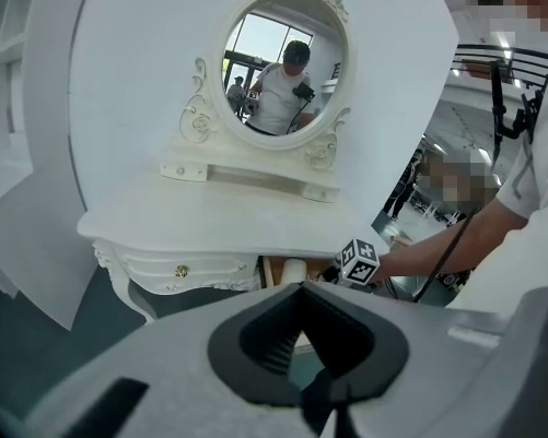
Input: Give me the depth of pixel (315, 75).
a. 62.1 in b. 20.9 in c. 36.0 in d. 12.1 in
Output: b.
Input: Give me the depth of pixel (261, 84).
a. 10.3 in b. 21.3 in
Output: b.
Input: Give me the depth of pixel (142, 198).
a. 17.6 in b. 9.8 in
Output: a.
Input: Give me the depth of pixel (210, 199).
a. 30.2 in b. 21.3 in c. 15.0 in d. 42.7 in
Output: b.
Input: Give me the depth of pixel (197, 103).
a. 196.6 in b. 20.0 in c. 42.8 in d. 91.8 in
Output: b.
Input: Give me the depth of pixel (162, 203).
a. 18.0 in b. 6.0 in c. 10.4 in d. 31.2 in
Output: a.
